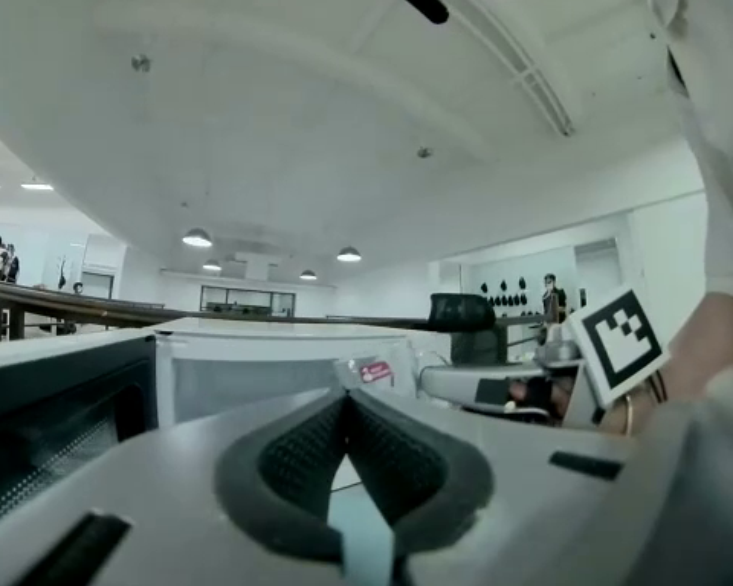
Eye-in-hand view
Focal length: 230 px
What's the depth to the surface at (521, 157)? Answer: 2858 mm.
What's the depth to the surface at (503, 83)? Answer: 1832 mm.
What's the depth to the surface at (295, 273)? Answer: 6523 mm.
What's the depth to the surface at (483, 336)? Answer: 1024 mm.
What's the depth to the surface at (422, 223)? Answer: 4564 mm.
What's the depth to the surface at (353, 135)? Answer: 2859 mm.
